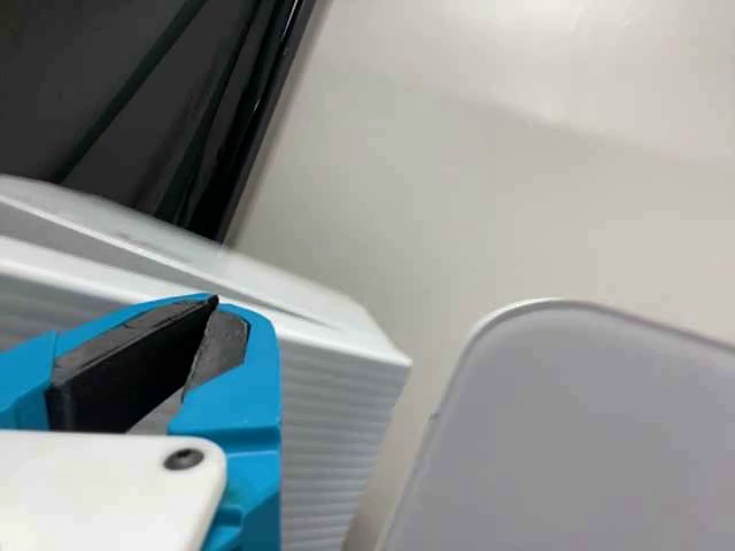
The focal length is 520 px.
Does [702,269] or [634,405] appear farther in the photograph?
[702,269]

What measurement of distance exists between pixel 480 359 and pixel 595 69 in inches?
28.55

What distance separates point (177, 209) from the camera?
41.28 inches

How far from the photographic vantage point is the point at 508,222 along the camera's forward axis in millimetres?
796

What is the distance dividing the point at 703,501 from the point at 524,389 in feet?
0.245

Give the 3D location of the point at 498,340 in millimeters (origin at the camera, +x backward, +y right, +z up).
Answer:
(-216, 55, -27)

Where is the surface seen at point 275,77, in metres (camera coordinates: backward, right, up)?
(-1.001, -0.177, 0.380)

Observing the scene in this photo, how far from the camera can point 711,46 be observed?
2.399 feet

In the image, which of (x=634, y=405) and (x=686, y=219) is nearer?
(x=634, y=405)

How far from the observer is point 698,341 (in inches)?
7.88

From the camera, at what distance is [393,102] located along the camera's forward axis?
889 millimetres

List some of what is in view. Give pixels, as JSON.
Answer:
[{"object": "ribbed door", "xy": [329, 441]}]

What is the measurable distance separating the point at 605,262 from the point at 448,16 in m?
0.481

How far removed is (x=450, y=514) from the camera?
215 mm

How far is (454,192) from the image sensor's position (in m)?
0.832

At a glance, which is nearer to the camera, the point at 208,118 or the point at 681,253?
the point at 681,253

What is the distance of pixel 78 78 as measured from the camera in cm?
78.2

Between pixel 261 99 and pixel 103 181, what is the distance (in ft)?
1.076
